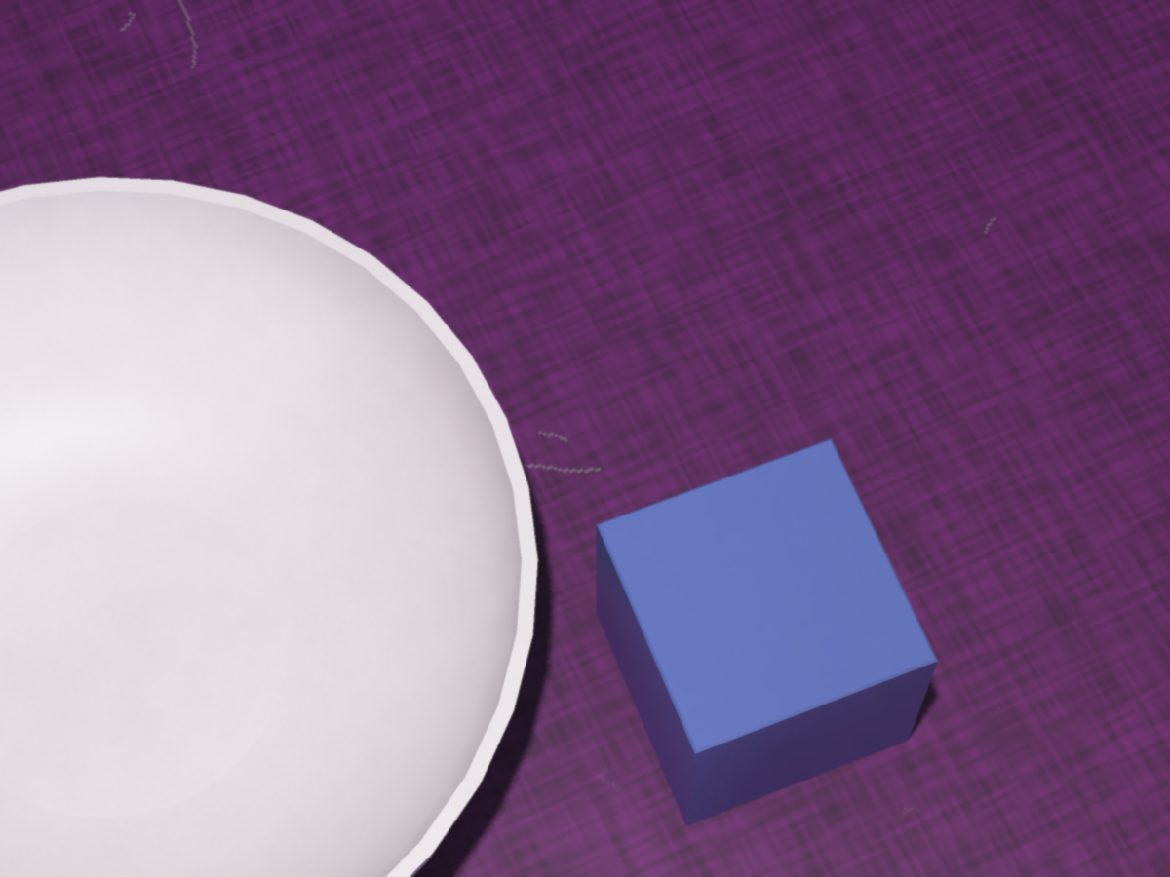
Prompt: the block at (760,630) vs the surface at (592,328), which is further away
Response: the surface at (592,328)

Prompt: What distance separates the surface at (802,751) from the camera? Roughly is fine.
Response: approximately 483 mm

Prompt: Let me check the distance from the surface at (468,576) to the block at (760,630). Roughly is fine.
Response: approximately 65 mm

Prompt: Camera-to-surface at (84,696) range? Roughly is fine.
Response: approximately 507 mm

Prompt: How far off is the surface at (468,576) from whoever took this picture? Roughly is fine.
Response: approximately 497 mm

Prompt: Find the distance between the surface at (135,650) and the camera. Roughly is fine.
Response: approximately 511 mm

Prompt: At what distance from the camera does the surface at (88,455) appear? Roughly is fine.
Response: approximately 529 mm

